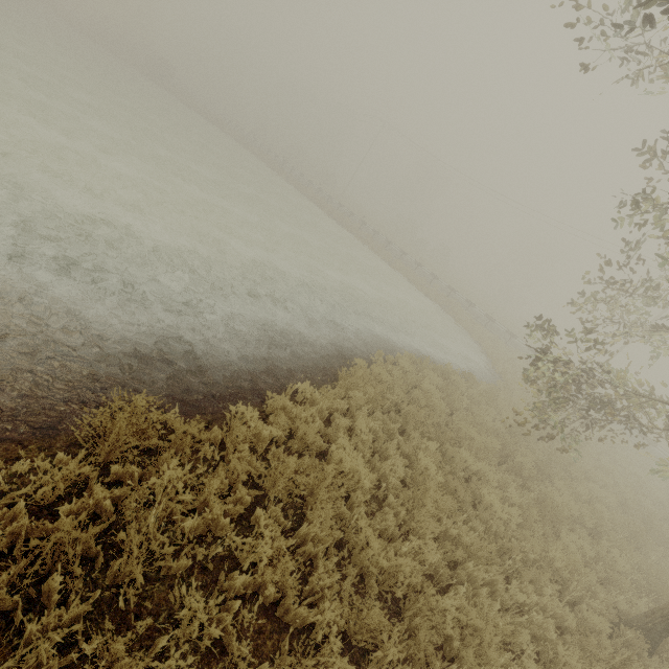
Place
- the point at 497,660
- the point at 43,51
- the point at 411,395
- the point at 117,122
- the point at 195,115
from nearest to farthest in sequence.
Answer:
the point at 497,660, the point at 411,395, the point at 117,122, the point at 43,51, the point at 195,115

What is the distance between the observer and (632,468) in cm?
1472

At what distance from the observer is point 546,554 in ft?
20.9

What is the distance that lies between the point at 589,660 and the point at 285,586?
4.97 meters

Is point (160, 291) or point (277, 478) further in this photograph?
point (160, 291)

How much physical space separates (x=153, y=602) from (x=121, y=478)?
4.45ft

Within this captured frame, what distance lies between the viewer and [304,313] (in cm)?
1091

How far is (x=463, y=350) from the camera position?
18.4 metres

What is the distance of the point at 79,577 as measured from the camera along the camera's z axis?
10.2 feet

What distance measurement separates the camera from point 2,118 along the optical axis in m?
11.5

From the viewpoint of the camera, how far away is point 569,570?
6352 millimetres

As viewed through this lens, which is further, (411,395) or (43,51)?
(43,51)

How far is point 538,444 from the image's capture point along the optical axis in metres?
11.0

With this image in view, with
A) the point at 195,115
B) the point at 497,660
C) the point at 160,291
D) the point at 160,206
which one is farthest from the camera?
the point at 195,115

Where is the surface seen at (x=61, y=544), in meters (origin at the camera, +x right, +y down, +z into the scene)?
(-2.62, 2.01, 3.21)

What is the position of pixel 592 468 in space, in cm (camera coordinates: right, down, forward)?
(912, 475, 1184)

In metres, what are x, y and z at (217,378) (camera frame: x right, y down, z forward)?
(-2.17, 0.83, 6.22)

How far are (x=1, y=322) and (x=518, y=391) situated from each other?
58.5ft

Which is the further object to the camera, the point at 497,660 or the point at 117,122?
the point at 117,122

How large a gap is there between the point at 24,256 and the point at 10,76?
57.0 feet

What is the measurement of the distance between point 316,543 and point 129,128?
25.1 meters
